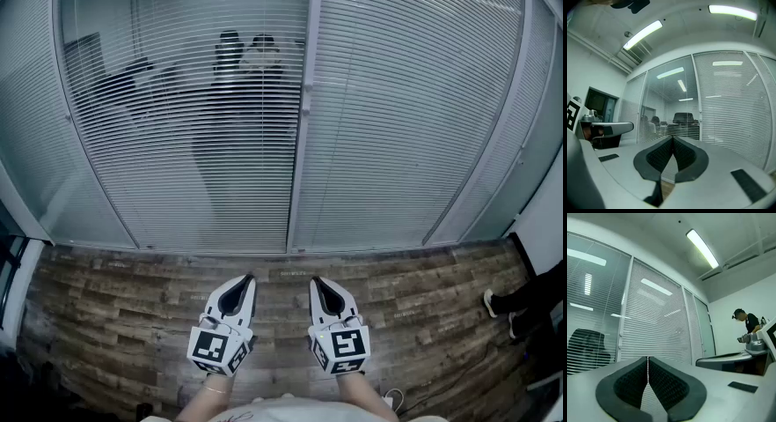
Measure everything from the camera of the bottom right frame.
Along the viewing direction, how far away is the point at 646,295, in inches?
approx. 43.0 in
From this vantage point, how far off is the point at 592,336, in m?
approx. 0.522 m
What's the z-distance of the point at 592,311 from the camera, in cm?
approx. 55.8 cm
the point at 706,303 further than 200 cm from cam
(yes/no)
yes
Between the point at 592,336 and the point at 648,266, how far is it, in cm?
approx. 129.3 cm
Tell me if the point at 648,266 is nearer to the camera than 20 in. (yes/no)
no
